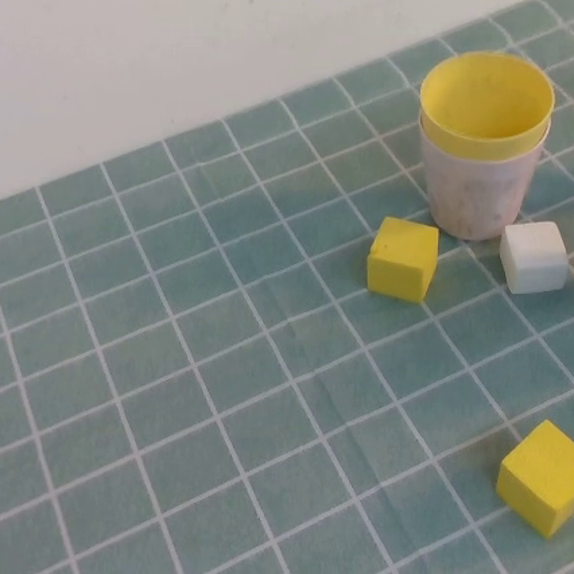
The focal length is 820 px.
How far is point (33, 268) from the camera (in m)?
0.565
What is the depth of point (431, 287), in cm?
52.7
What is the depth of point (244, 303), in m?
0.532
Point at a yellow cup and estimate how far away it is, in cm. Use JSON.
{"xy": [487, 103], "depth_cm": 52.1}
